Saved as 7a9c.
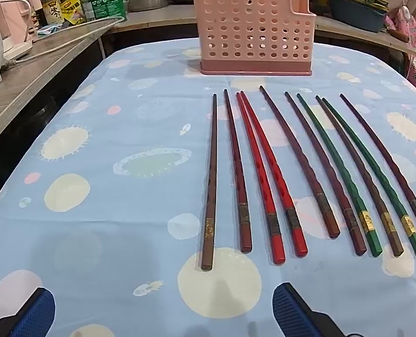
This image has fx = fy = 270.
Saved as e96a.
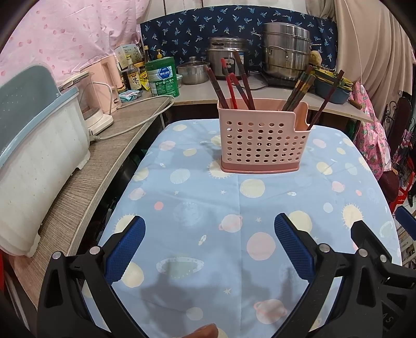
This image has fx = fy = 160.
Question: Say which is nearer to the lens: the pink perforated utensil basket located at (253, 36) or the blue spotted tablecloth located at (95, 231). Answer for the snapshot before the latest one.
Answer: From the camera's viewpoint, the closer of the pink perforated utensil basket located at (253, 36) and the blue spotted tablecloth located at (95, 231) is the blue spotted tablecloth.

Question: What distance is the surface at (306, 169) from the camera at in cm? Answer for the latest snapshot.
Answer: The range from the camera to the surface at (306, 169) is 32.9 centimetres.

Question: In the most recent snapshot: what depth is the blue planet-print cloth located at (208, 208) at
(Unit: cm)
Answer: The camera depth at the blue planet-print cloth located at (208, 208) is 28.9 centimetres.

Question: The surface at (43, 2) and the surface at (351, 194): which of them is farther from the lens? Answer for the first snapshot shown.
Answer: When the surface at (43, 2) and the surface at (351, 194) are compared by camera distance, the farther is the surface at (43, 2).

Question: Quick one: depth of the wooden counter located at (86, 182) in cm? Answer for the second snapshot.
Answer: The picture puts the wooden counter located at (86, 182) at a depth of 27.5 centimetres.

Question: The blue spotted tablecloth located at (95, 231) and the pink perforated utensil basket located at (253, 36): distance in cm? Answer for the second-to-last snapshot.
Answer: Measured in 3D, the distance from the blue spotted tablecloth located at (95, 231) to the pink perforated utensil basket located at (253, 36) is 34.3 centimetres.

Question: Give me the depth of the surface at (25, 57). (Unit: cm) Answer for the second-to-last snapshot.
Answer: In camera coordinates, the surface at (25, 57) has a depth of 44.6 centimetres.

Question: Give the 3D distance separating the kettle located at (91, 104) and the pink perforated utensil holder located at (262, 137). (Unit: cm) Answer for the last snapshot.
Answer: The direct distance between the kettle located at (91, 104) and the pink perforated utensil holder located at (262, 137) works out to 64.7 centimetres.

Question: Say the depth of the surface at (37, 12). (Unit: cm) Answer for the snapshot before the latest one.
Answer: Along the camera's viewing axis, the surface at (37, 12) is 76.4 centimetres out.

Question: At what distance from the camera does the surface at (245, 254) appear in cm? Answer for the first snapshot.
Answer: The distance from the camera to the surface at (245, 254) is 17.7 centimetres.

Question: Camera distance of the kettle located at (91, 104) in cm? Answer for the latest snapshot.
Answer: From where the picture was taken, the kettle located at (91, 104) is about 48.4 centimetres away.

